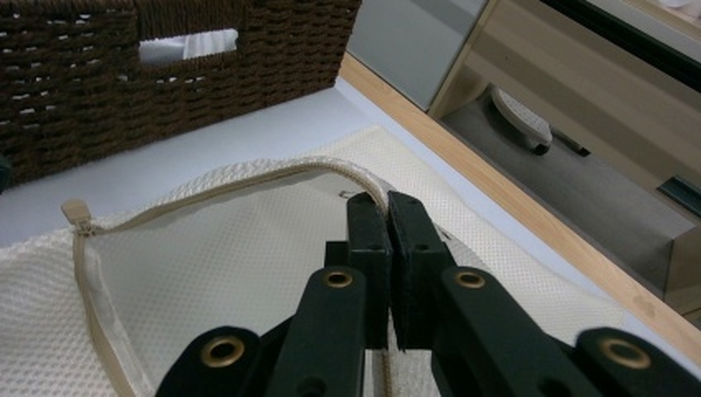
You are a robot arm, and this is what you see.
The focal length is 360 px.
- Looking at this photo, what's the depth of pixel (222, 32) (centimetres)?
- 33.8 cm
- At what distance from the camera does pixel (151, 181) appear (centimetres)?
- 27.5 cm
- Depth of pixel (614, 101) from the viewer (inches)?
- 44.5 in
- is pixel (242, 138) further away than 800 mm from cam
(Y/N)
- N
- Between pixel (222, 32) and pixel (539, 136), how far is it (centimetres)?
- 165.9 cm
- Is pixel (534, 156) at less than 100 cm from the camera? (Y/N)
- N
